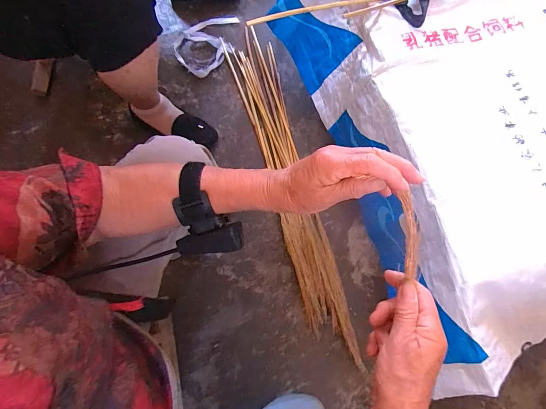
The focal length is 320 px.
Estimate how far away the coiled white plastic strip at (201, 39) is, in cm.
101.1
